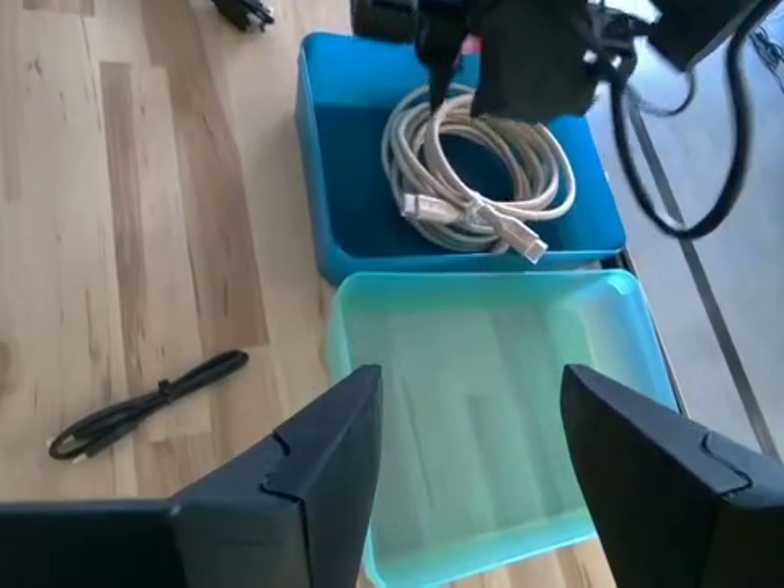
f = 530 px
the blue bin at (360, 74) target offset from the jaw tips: left by 66mm, up by 74mm and forward by 361mm
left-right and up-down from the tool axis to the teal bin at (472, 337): right by 24mm and down by 124mm
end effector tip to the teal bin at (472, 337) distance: 316mm
